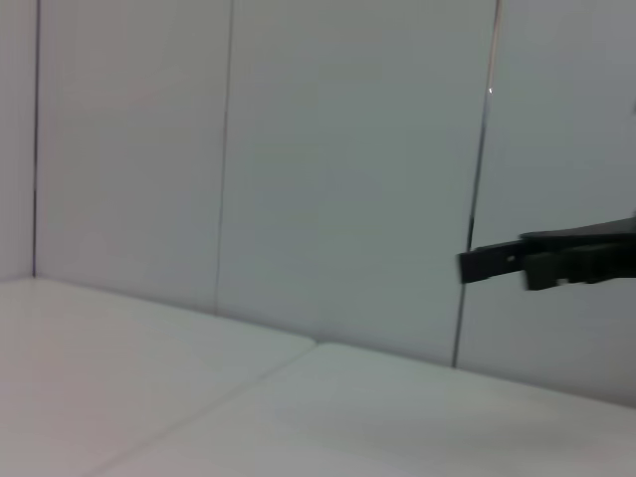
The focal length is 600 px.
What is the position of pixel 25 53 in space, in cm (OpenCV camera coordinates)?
(-49.6, -31.5, 103.7)

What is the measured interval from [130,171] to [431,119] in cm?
50.4

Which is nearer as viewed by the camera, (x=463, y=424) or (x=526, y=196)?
(x=463, y=424)

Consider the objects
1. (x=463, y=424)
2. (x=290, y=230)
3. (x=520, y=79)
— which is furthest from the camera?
(x=290, y=230)

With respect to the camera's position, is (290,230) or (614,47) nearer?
(614,47)

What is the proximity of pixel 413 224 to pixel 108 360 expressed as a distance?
42.9 centimetres

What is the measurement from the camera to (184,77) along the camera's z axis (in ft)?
3.134

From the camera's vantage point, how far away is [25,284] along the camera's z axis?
1.048 metres

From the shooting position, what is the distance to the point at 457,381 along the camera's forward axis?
762 millimetres

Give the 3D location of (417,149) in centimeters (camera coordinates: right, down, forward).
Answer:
(13.4, -12.0, 82.2)

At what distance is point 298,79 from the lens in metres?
0.881

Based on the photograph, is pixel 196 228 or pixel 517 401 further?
pixel 196 228

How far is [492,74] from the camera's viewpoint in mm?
774

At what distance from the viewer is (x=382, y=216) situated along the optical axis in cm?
85.0

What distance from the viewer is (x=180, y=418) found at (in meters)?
0.595

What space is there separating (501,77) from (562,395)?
1.312ft

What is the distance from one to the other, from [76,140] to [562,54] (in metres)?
0.773

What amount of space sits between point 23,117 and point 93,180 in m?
0.164

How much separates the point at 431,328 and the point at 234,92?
1.493 feet

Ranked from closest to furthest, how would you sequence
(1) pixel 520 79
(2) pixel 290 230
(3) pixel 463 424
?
(3) pixel 463 424 < (1) pixel 520 79 < (2) pixel 290 230

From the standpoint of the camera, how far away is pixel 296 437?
0.575 meters

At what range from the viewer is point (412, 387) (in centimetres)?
73.0

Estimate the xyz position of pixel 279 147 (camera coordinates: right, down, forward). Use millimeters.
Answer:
(-58, -135, 902)
